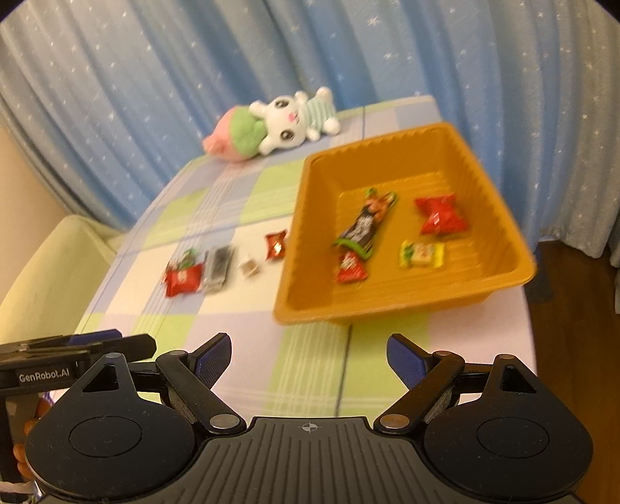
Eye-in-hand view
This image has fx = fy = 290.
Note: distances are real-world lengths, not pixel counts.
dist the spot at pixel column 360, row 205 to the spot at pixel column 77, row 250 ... 143.9 centimetres
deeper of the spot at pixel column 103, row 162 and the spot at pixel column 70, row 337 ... the spot at pixel column 103, row 162
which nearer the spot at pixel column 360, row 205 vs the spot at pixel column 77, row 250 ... the spot at pixel column 360, row 205
